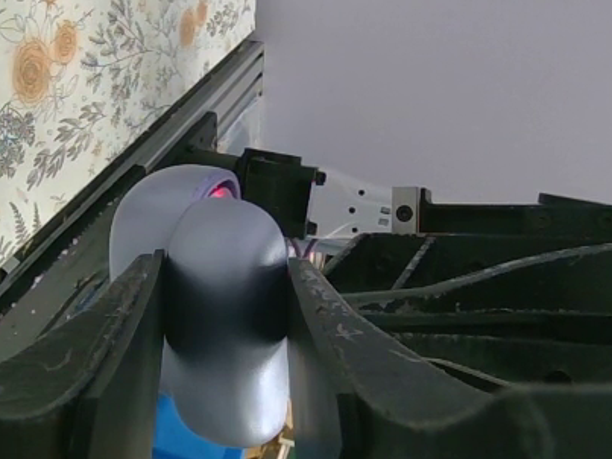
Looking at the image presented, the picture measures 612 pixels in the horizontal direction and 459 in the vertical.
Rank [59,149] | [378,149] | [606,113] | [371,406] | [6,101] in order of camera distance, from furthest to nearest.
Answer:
[378,149], [606,113], [59,149], [6,101], [371,406]

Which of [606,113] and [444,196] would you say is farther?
[444,196]

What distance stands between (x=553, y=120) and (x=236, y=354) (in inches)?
32.32

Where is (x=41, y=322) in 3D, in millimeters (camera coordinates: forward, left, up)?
(461, 192, -68)

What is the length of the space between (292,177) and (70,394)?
0.421 metres

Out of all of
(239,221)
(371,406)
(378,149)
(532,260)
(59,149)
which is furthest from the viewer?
(378,149)

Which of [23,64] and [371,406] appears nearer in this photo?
[371,406]

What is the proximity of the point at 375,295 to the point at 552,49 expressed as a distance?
2.397 ft

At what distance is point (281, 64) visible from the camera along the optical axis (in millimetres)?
906

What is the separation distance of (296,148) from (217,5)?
1.039 ft

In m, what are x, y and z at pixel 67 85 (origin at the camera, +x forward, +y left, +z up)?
(0.433, 0.166, 0.100)

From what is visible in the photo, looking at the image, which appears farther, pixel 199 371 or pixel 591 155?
pixel 591 155

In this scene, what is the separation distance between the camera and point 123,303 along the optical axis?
0.108 m

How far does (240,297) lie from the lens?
132 mm

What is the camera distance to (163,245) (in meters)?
0.146

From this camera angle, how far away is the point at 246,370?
0.139 m

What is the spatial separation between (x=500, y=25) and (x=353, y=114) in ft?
0.732

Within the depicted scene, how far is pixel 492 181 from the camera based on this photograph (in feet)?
3.076

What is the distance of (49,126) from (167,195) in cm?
31.2

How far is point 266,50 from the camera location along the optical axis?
2.948ft

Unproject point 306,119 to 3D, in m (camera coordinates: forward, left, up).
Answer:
(0.946, 0.002, 0.160)

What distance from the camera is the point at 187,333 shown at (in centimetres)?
13.5

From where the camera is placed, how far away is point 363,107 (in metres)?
0.916
